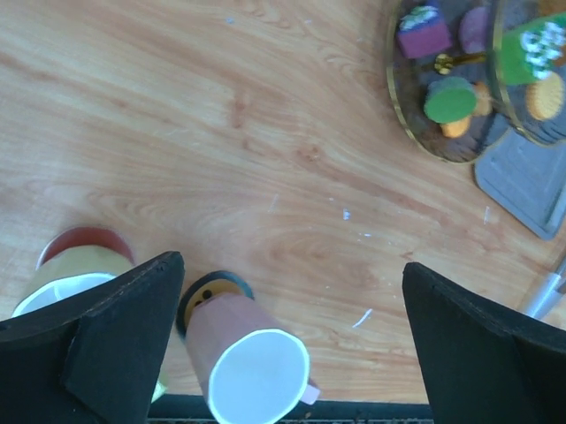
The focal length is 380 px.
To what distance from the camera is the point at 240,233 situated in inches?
15.14

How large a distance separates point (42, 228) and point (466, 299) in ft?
1.050

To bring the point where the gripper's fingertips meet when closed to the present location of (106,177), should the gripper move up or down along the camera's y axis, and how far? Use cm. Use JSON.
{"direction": "up", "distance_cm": 4.9}

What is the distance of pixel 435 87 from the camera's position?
435 millimetres

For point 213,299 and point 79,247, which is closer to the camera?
point 79,247

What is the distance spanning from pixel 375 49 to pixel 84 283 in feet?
1.211

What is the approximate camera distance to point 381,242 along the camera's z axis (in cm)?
46.9

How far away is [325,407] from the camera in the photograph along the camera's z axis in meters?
0.472

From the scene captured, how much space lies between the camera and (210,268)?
376 mm

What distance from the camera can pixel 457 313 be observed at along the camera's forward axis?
9.4 cm

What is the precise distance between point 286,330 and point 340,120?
0.236 m

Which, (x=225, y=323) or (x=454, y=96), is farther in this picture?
(x=454, y=96)

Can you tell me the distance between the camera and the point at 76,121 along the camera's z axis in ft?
1.008

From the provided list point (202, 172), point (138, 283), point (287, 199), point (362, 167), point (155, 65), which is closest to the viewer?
point (138, 283)

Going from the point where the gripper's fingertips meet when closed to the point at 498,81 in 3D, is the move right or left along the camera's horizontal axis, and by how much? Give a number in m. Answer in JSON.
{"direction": "right", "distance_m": 0.182}

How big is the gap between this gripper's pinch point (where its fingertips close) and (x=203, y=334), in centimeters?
18.8

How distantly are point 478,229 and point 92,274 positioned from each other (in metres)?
0.513

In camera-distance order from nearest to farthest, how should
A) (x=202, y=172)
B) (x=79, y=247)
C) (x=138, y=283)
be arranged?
(x=138, y=283) → (x=79, y=247) → (x=202, y=172)

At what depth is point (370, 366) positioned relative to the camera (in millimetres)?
493

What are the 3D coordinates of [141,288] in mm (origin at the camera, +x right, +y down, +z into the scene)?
(-40, 22, 109)

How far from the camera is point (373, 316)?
482 mm

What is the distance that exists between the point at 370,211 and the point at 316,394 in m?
0.216

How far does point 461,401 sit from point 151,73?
1.067 ft

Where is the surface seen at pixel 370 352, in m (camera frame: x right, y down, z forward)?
(0.113, 0.183, 0.489)

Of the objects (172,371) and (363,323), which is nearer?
(172,371)

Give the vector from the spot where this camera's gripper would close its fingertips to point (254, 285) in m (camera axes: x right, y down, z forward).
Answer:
(-0.033, 0.057, 0.251)

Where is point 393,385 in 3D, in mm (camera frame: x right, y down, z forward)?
(152, 240, 517)
